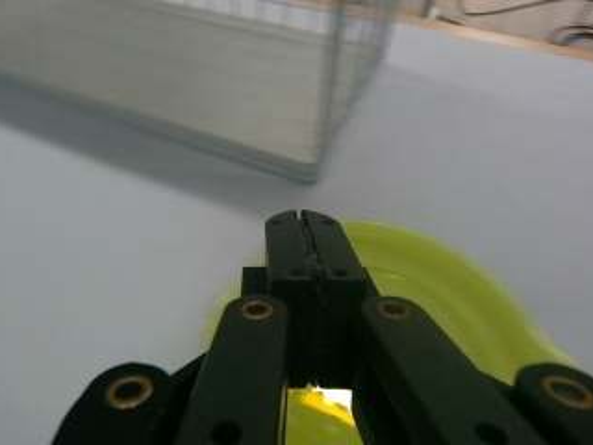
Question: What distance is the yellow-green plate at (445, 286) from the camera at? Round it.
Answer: approx. 0.21 m

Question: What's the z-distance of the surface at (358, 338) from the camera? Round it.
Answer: approx. 0.08 m

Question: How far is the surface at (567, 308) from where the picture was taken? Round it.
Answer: approx. 0.21 m

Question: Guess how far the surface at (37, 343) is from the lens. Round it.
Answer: approx. 0.19 m

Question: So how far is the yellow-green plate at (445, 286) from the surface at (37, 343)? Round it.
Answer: approx. 0.21 m

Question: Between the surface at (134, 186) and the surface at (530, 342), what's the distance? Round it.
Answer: approx. 0.23 m

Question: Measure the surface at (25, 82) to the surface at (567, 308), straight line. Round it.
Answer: approx. 0.39 m

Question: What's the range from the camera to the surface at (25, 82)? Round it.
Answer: approx. 0.30 m

